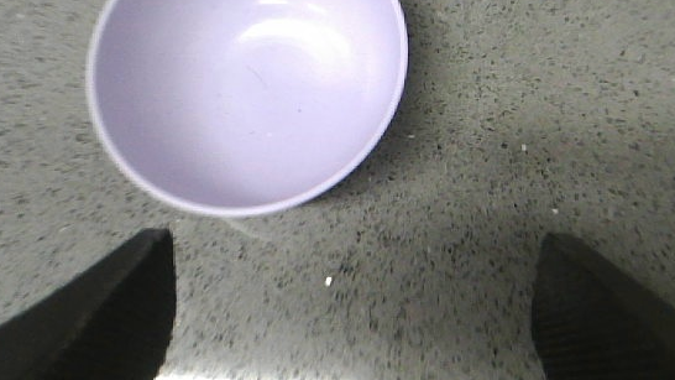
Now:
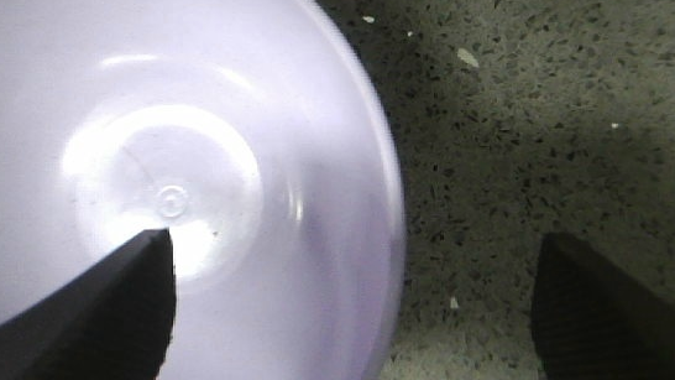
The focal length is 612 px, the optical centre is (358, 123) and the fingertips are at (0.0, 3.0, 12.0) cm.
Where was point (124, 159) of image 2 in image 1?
[250, 65]
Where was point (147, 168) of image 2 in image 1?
[263, 71]
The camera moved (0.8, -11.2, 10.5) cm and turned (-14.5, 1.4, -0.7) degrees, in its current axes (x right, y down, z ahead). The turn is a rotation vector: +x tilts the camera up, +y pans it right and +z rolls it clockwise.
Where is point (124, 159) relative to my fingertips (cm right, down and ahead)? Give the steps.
Match in image 1: (250, 65)
Lens distortion: small
With the camera's turn undone = (250, 65) rotated by (14.5, -1.4, 0.7) degrees = (229, -101)
Shift in y = -101 - 159 = -260 px
Pixels from centre = -101 - 123 = -224 px
Depth = (focal length * move down - pixels from centre * move ahead) / shift = (612 * (-11.2) - (-224) * 10.5) / (-260) = (-6854.4 - (-2352)) / (-260) = -4502.4 / (-260) = 17.3 cm
Right of the camera = (x - centre x) * depth / focal length = (124 - 358) * 17.3 / 612 = -6.6 cm
Down from the camera = (y - centre y) * depth / focal length = (159 - 123) * 17.3 / 612 = 1.0 cm
From the fingertips = (right, down, depth) - fingertips = (-6.6, 1.0, 17.3) - (0.0, 3.0, 12.0) = (-6.6, -2.0, 5.3) cm
Between the fingers? no
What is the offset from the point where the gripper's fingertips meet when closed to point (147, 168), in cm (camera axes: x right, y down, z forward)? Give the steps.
Match in image 1: (263, 71)
Lens distortion: small
With the camera's turn undone = (263, 71) rotated by (14.5, -1.4, 0.7) degrees = (243, -94)
Shift in y = -94 - 168 = -262 px
Pixels from centre = -94 - 123 = -217 px
Depth = (focal length * move down - pixels from centre * move ahead) / shift = (612 * (-11.2) - (-217) * 10.5) / (-262) = (-6854.4 - (-2278.5)) / (-262) = -4575.9 / (-262) = 17.5 cm
Right of the camera = (x - centre x) * depth / focal length = (147 - 358) * 17.5 / 612 = -6.0 cm
Down from the camera = (y - centre y) * depth / focal length = (168 - 123) * 17.5 / 612 = 1.3 cm
From the fingertips = (right, down, depth) - fingertips = (-6.0, 1.3, 17.5) - (0.0, 3.0, 12.0) = (-6.0, -1.7, 5.5) cm
Between the fingers? no
